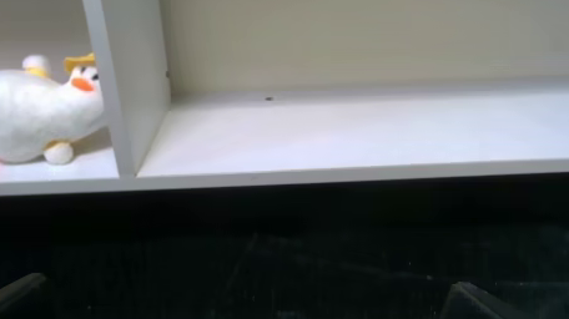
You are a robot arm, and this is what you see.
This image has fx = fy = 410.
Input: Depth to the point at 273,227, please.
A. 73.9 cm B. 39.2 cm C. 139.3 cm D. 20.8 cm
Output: B
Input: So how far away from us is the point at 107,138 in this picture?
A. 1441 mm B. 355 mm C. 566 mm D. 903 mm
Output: B
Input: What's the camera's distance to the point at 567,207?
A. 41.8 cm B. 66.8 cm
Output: A
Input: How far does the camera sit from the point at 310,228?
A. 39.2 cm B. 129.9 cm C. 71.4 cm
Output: A
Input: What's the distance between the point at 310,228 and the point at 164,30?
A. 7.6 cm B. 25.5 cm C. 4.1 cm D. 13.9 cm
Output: B
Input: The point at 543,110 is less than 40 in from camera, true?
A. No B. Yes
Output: B
